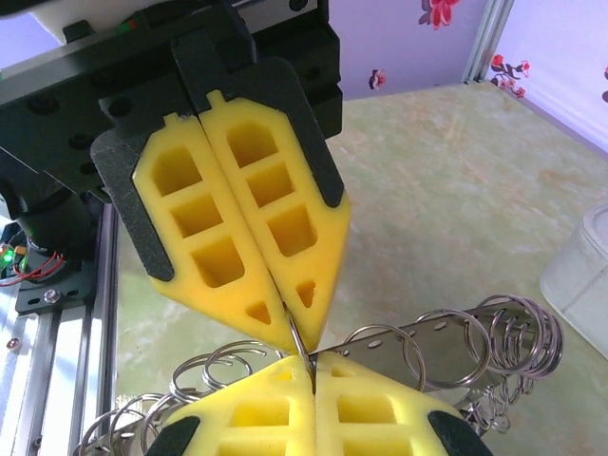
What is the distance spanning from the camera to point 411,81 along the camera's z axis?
0.797m

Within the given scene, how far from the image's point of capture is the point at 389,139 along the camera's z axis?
1.936 feet

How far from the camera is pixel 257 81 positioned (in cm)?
9.0

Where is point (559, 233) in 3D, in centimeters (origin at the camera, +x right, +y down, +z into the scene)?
(31.2, 0.6, 45.3)

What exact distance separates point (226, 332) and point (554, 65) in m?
0.709

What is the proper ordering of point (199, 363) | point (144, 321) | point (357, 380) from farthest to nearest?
point (144, 321) > point (199, 363) > point (357, 380)

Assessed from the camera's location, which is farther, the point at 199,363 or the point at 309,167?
the point at 199,363

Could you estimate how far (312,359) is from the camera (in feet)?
0.282

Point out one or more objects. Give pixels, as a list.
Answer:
- keyring (295, 334)

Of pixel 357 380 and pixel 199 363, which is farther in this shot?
pixel 199 363

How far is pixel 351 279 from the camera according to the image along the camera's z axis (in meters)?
0.398

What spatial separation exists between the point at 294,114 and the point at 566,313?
394mm

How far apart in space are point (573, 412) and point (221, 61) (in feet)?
1.253

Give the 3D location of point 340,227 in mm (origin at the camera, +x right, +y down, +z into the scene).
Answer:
(8, 0, 89)

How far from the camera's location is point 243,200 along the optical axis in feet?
0.287

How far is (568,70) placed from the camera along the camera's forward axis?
625mm

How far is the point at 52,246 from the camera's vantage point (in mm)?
391

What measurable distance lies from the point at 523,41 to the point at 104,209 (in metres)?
0.782
